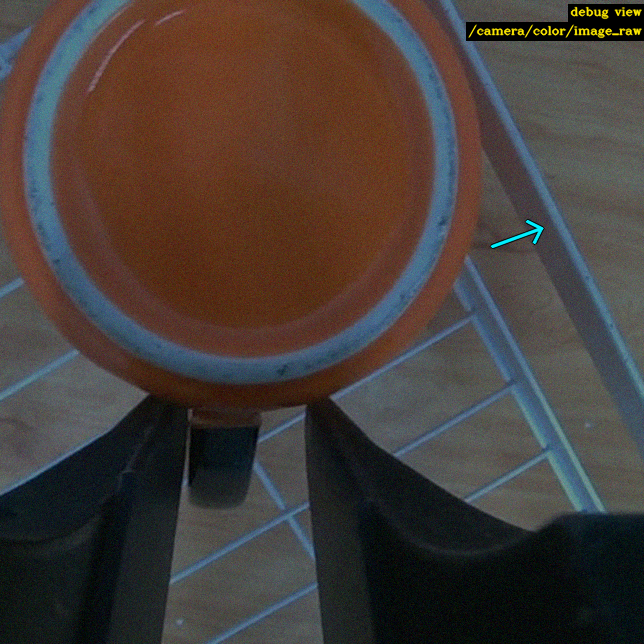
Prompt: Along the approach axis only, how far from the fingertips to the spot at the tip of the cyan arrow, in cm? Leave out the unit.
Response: 10.2

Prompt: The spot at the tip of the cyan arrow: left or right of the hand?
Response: right

